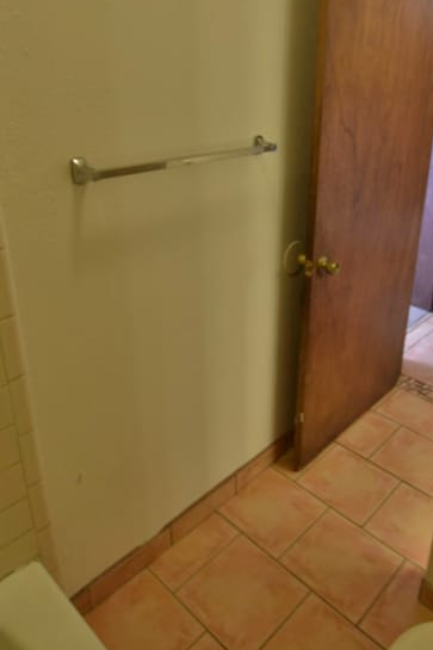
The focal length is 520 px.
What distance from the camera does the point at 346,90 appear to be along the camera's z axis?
151 cm

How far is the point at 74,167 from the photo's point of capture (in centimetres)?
108

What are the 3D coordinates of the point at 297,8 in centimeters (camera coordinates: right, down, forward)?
(24, -94, 142)

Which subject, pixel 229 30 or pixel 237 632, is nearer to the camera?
pixel 229 30

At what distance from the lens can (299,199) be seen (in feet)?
5.62

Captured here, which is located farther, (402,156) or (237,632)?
(402,156)

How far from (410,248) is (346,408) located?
2.42 feet

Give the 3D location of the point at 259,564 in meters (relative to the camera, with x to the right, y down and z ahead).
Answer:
(0.14, 0.73, 1.72)

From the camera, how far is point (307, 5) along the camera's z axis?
1.45 metres

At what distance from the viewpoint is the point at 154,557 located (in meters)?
1.74

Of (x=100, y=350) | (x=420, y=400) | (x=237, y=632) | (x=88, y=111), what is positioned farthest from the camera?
(x=420, y=400)

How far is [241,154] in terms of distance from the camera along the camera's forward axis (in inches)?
53.9

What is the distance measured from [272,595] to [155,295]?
0.96m

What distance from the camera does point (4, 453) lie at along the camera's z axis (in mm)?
1141

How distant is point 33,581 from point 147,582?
0.56 meters

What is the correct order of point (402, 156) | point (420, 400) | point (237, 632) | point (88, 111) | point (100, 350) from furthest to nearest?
point (420, 400)
point (402, 156)
point (237, 632)
point (100, 350)
point (88, 111)

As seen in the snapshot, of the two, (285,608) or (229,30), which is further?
(285,608)

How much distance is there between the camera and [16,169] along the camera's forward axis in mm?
1010

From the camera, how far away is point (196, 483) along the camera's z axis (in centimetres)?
179

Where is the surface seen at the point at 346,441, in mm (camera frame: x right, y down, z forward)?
(543, 470, 2204)

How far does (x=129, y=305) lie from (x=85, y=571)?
76 centimetres

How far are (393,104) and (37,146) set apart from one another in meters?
1.27

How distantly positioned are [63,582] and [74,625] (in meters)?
0.41
